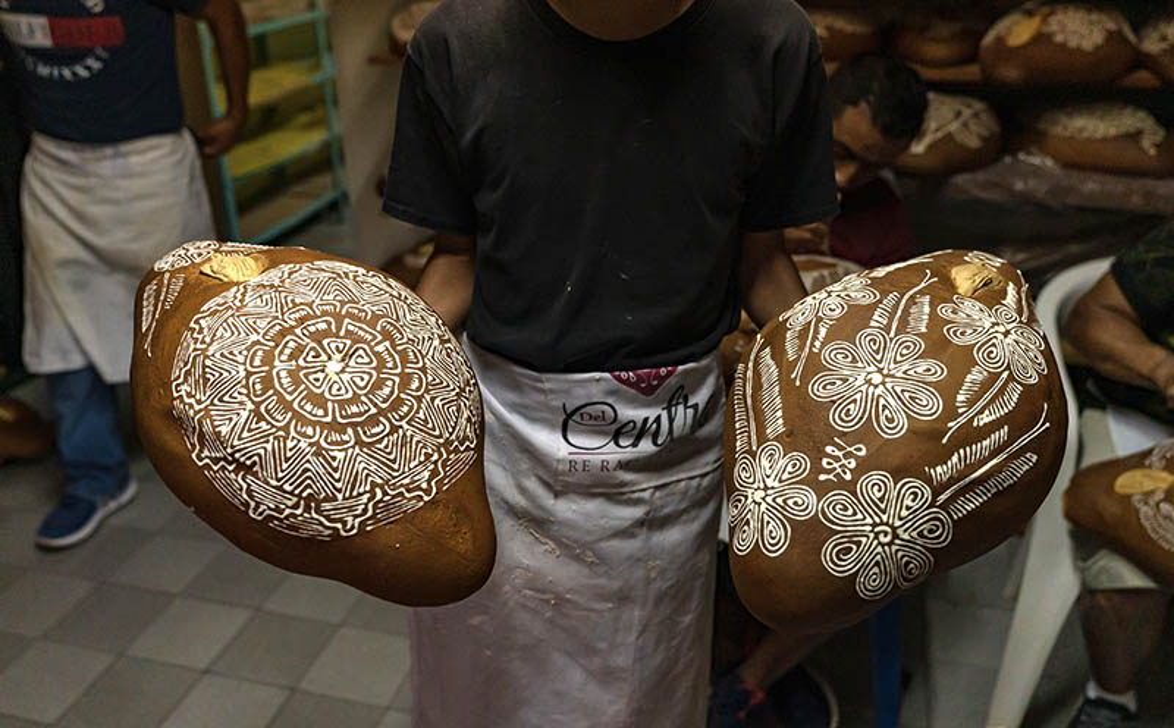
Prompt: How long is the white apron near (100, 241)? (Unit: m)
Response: Estimated 0.53 m.

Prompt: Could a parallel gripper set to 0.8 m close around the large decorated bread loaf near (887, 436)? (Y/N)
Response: Y

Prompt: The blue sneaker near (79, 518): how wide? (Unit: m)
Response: Close to 0.10 m.

